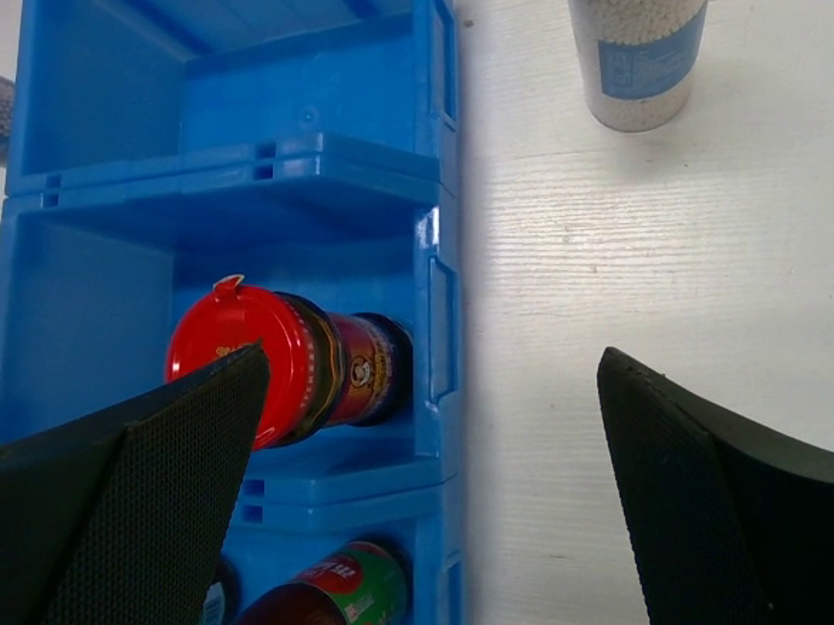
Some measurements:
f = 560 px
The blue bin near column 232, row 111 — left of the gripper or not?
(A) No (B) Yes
(B)
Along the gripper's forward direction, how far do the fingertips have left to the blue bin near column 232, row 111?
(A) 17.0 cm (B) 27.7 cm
(B)
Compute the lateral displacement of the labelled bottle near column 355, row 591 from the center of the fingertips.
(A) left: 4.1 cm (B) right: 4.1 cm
(A)
